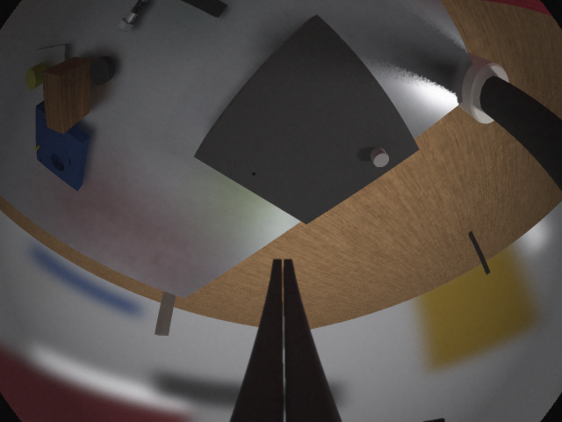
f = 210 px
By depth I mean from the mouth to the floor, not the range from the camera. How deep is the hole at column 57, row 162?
14 mm

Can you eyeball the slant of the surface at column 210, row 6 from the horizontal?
0 degrees

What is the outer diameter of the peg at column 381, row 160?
17 mm

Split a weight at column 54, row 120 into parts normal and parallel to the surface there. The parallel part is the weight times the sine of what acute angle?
0 degrees

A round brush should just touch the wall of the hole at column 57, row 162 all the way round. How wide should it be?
41 mm

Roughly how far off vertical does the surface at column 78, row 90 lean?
0 degrees

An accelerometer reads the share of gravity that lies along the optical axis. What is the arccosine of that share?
49 degrees

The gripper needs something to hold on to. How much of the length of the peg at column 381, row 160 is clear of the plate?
12 mm

